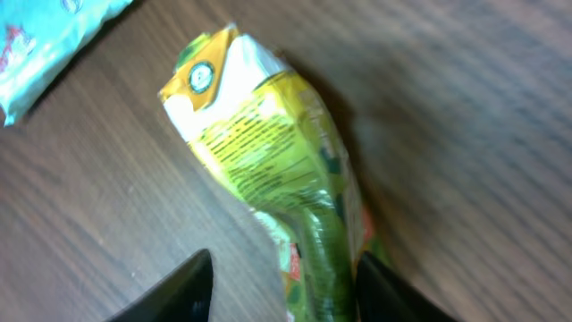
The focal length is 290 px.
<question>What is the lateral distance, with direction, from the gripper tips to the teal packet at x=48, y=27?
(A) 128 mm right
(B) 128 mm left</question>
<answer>(B) 128 mm left</answer>
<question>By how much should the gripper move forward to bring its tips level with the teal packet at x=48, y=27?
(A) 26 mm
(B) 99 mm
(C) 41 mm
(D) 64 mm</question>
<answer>(B) 99 mm</answer>
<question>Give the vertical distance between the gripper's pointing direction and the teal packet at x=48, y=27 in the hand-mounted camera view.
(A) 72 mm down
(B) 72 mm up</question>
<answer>(B) 72 mm up</answer>
